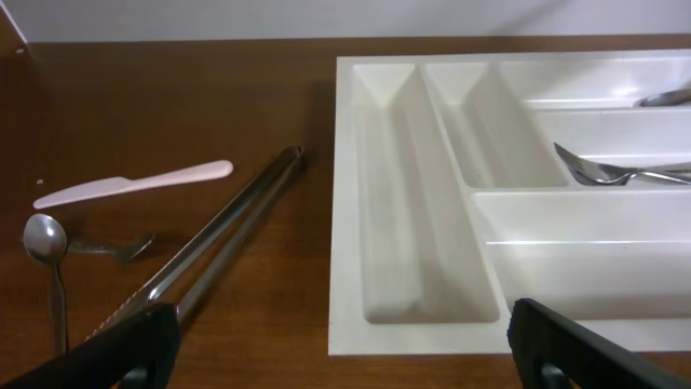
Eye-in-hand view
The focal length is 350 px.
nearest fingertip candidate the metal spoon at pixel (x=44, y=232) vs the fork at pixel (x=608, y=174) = metal spoon
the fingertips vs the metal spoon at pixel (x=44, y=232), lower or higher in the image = lower
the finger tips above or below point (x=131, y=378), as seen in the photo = above
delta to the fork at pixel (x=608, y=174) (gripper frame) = 24.4 cm right, 5.3 cm down, 22.9 cm forward
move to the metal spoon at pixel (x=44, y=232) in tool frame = 23.2 cm left, 7.1 cm down, 15.6 cm forward
